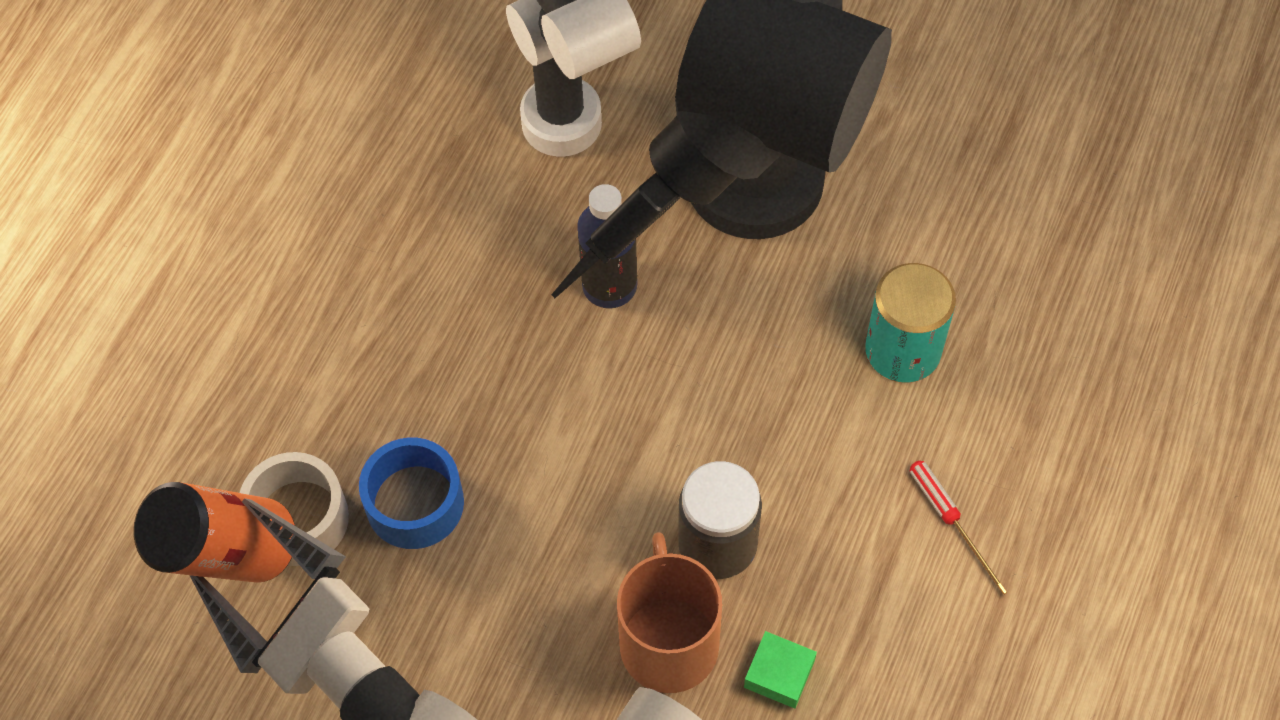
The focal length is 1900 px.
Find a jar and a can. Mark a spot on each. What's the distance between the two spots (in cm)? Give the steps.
Jar: pixel (720, 518), depth ≈ 164.5 cm
Can: pixel (208, 534), depth ≈ 136.7 cm
Offset across the image ≈ 38.1 cm
Depth offset = 164.5 − 136.7 = 27.8 cm
Straight-line distance = √(offset across the image² + depth offset²) = √(38.1² + 27.8²) = 47.2 cm
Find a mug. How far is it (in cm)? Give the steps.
Pixel: (669, 620)
Opposite edges: (617, 612), (721, 612)
Apparent size = 721 − 617 = 104 px
Actual size ≈ 9.2 cm
Distance = focal length × actual size ÷ apparent size = 1900 × 9.2 ÷ 104 = 168.1 cm
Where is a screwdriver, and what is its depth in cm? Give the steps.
Pixel: (945, 507)
Opposite edges: (914, 462), (1004, 593)
Apparent size = √((1004 − 914)² + (593 − 462)²) = 159 px
Actual size ≈ 14.6 cm
Distance = focal length × actual size ÷ apparent size = 1900 × 14.6 ÷ 159 = 174.5 cm
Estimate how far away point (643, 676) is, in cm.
166.9
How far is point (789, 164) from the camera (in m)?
1.859
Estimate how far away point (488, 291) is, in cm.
188.3
